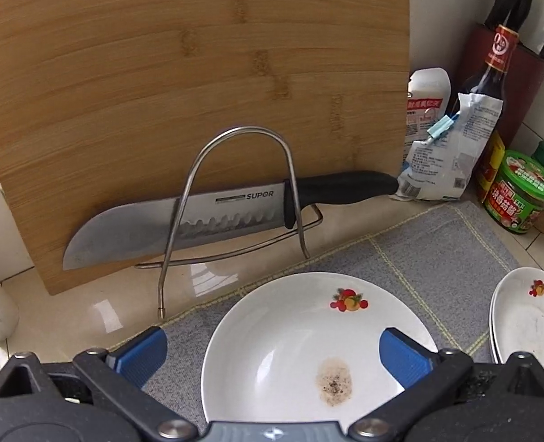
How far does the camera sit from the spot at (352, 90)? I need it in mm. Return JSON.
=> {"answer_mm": 267}
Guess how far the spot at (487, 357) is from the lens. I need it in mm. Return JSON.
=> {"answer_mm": 258}
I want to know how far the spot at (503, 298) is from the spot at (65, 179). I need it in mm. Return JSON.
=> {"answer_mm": 395}
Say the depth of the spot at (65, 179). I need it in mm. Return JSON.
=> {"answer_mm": 180}
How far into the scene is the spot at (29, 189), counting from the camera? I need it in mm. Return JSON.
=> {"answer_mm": 169}
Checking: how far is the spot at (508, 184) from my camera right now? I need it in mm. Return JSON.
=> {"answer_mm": 366}
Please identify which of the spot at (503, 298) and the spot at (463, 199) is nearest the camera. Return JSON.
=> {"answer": "spot at (503, 298)"}
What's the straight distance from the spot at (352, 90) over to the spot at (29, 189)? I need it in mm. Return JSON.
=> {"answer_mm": 257}
